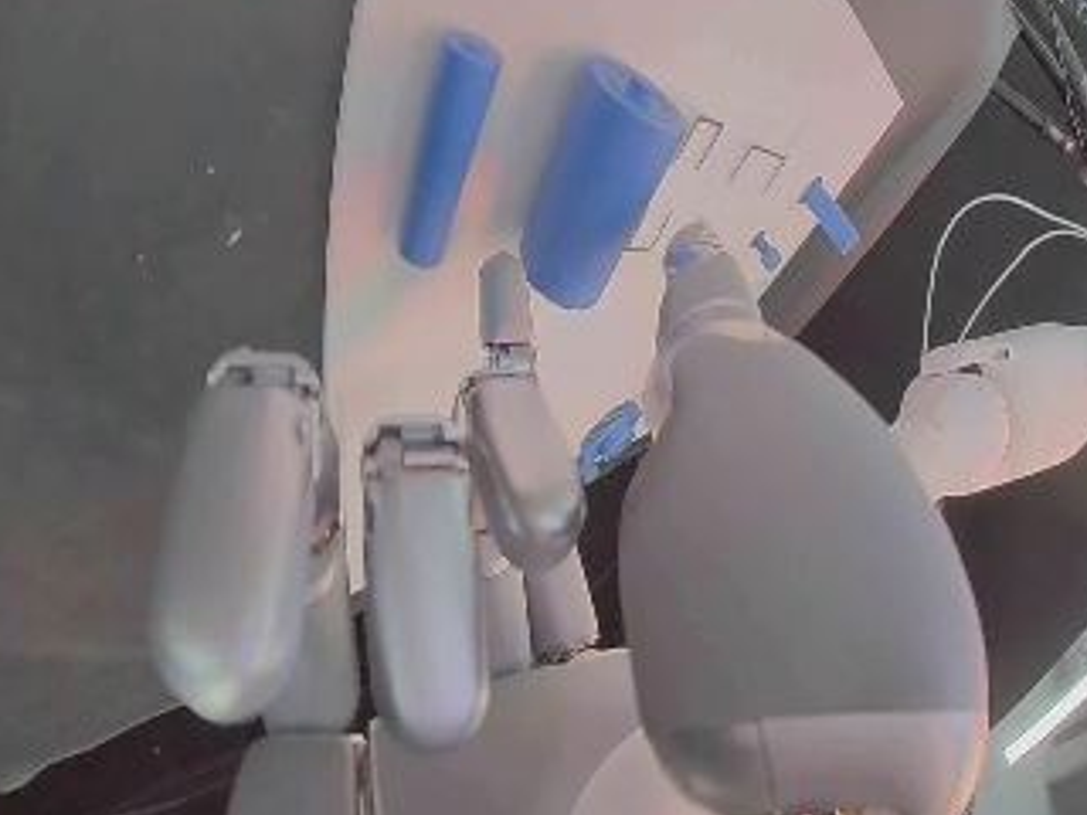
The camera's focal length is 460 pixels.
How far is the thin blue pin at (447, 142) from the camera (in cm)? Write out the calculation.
Real span ≈ 4.9 cm
Edges: (415, 262), (475, 40)
Span in pixels = sqrt((475 - 415)^2 + (262 - 40)^2) = 230 px
Depth = focal length * real span / span in pixels = 460 * 4.9 / 230 = 9.8 cm
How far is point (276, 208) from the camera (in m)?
0.097
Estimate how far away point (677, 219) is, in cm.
19.0
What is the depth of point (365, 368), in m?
0.155
